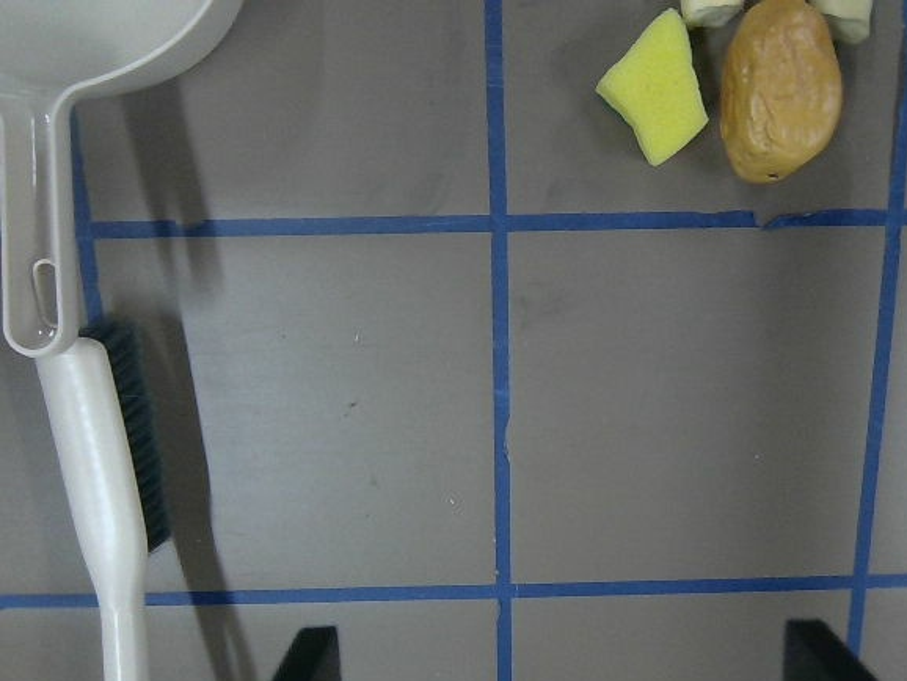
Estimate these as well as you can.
Operator: For an arm entering from the right edge of the camera's view, which of the sponge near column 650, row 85 or the dustpan handle near column 40, row 270 is first in line?
a: the dustpan handle
b: the sponge
Robot: b
Operator: Scanning the photo from top to bottom, which of the white brush handle near column 79, row 385 or the dustpan handle near column 40, row 270 would you reach last?
a: the white brush handle
b: the dustpan handle
Robot: a
Operator: If this photo were flipped top-to-bottom, would the dustpan handle near column 40, row 270 appear to the right or left of the sponge?
a: right
b: left
Robot: b
Operator: To slide the white brush handle near column 79, row 385 to the nearest side edge of the photo, which way should it move, left or right?
a: right
b: left
Robot: b
Operator: During a right-to-left gripper sweep in the camera's view, is the white brush handle near column 79, row 385 reached after or before the gripper's present spot?
a: after
b: before
Robot: a
Operator: If paint floods the photo upward from the bottom, does the white brush handle near column 79, row 385 stay clear of it longer than the sponge?
a: yes
b: no
Robot: b
